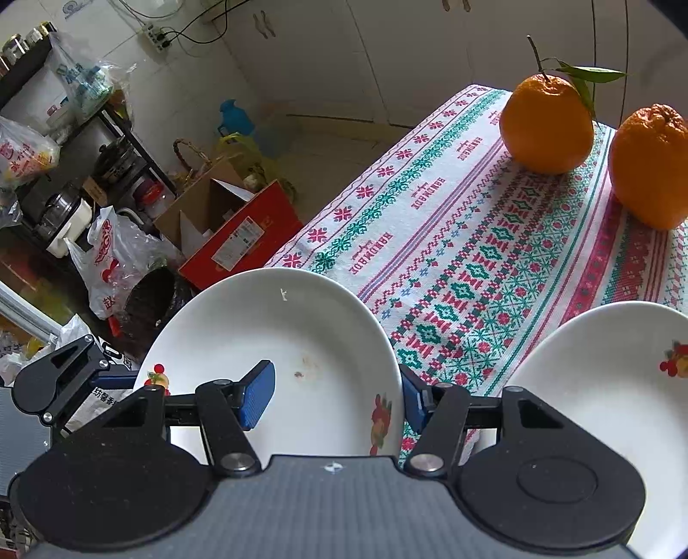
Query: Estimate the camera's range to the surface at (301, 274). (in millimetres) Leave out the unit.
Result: 169
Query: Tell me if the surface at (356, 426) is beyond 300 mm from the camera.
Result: nope
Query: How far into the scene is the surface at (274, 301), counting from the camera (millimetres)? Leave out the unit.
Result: 180
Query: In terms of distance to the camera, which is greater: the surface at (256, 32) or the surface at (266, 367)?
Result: surface at (256, 32)
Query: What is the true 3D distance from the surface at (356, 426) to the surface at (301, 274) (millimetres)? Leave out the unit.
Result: 82
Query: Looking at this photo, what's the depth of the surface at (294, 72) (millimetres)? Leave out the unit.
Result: 1153
